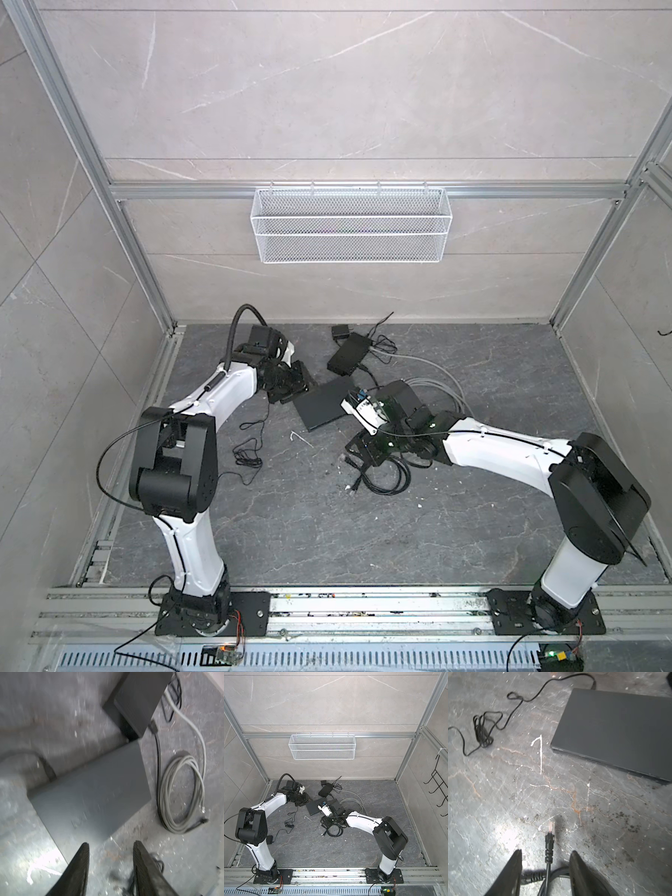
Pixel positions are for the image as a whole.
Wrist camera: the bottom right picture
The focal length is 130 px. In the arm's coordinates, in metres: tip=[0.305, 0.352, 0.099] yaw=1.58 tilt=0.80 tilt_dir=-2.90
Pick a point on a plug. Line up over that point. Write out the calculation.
Plug: pixel (551, 827)
Where the gripper would land: (558, 842)
Gap right in the image: about -0.011 m
Gap up in the image: about 0.019 m
Image right, in the arm's axes = (cos(yaw), sin(yaw)) = (cos(1.58), sin(1.58)) = (-0.009, 1.000)
Image up, in the arm's axes = (-sin(yaw), cos(yaw)) = (-1.000, -0.009)
Move = gap right * image right + gap up * image up = -0.011 * (-0.009, 1.000) + 0.019 * (-1.000, -0.009) = (-0.019, -0.011) m
Target = tip + move = (0.305, 0.352) + (-0.019, -0.011) = (0.286, 0.341) m
Distance to move = sqrt((-0.019)^2 + (-0.011)^2) = 0.022 m
Lined up before the move (within 0.02 m)? 0.022 >= 0.02, so no
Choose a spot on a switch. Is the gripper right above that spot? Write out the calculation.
Switch: pixel (624, 734)
Where the gripper would land: (558, 842)
Gap right in the image: about 0.095 m
Gap up in the image: about 0.128 m
Image right, in the arm's axes = (cos(yaw), sin(yaw)) = (cos(1.58), sin(1.58)) = (-0.009, 1.000)
Image up, in the arm's axes = (-sin(yaw), cos(yaw)) = (-1.000, -0.009)
Move = gap right * image right + gap up * image up = 0.095 * (-0.009, 1.000) + 0.128 * (-1.000, -0.009) = (-0.129, 0.094) m
Target = tip + move = (0.305, 0.352) + (-0.129, 0.094) = (0.176, 0.446) m
Distance to move = sqrt((-0.129)^2 + 0.094^2) = 0.160 m
Lined up (within 0.02 m)? 0.160 >= 0.02, so no
